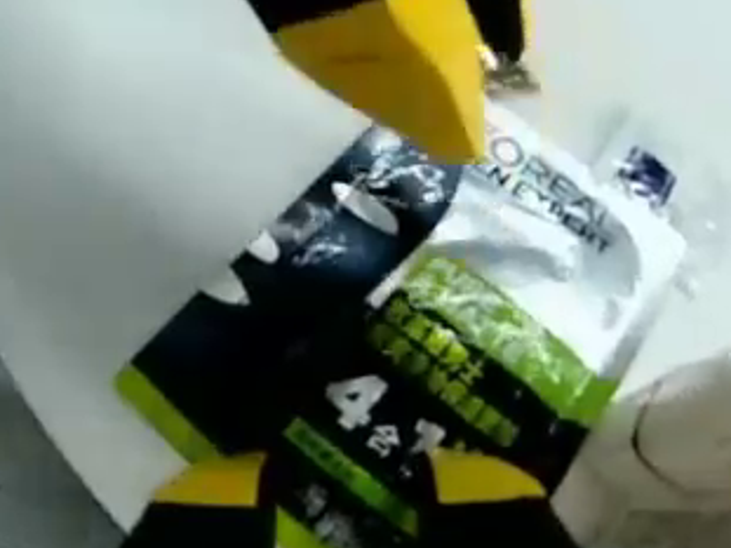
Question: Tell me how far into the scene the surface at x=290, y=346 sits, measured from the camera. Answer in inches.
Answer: Around 5.3 inches

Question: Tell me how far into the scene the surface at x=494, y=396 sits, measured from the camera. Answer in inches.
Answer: Around 5.2 inches

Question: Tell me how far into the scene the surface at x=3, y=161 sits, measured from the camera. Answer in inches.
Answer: Around 6.2 inches

